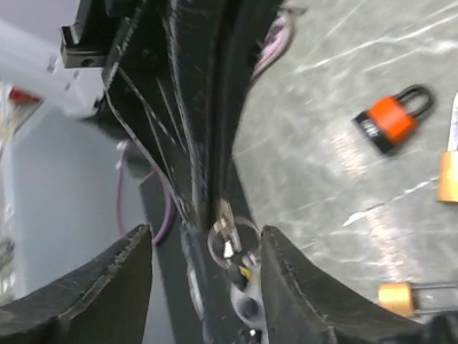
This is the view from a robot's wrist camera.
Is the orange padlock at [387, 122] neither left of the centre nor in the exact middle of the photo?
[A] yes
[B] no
A

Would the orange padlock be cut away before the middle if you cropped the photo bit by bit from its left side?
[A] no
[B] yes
A

